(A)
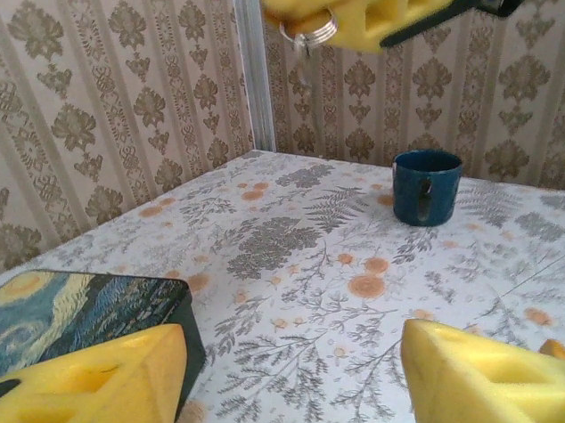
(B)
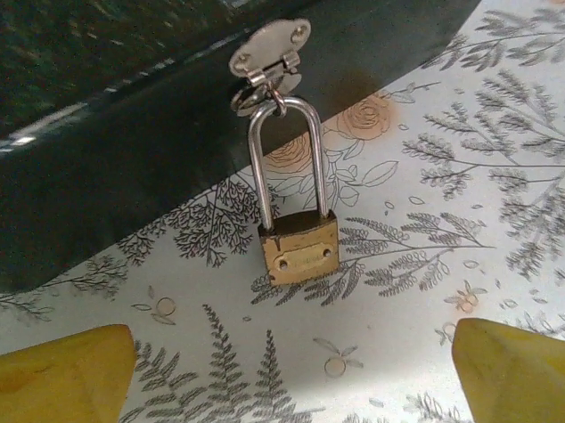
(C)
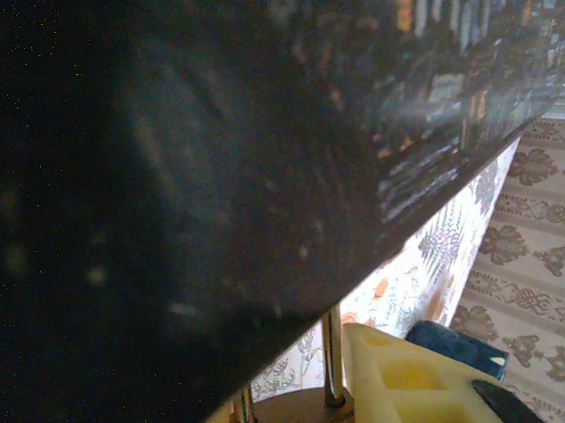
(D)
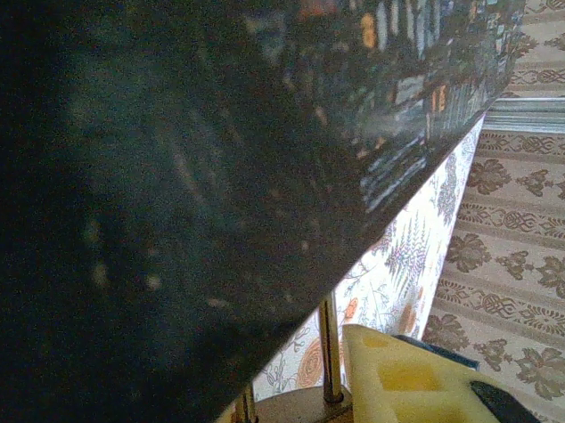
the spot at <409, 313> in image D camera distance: 16.7 inches.
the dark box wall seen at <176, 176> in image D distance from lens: 1.6 inches.
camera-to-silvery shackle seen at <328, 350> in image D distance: 3.2 inches.
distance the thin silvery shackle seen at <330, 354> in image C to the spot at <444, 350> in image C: 12.2 inches.
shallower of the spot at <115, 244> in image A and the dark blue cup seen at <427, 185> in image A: The dark blue cup seen at <427, 185> in image A.
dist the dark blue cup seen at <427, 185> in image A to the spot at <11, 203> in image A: 22.6 inches.
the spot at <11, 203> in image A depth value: 19.4 inches.
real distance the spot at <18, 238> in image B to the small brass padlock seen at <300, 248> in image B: 3.4 inches.
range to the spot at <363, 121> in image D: 2.4 inches.
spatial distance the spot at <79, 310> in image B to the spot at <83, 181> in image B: 3.0 inches.
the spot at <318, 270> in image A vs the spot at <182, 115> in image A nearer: The spot at <318, 270> in image A.
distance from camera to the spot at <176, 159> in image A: 28.0 inches.
